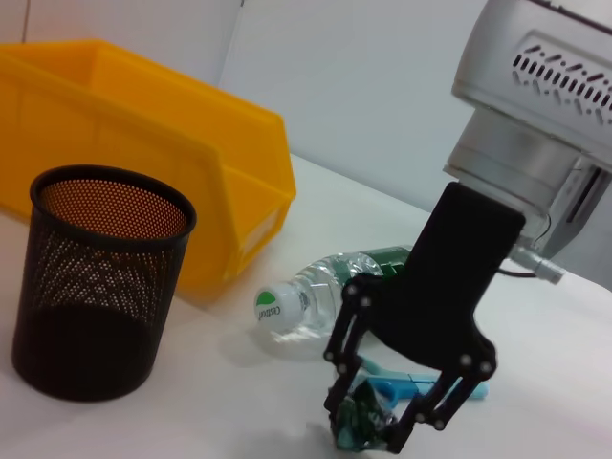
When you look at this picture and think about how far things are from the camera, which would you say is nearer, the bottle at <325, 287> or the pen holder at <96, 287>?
The pen holder is the nearer one.
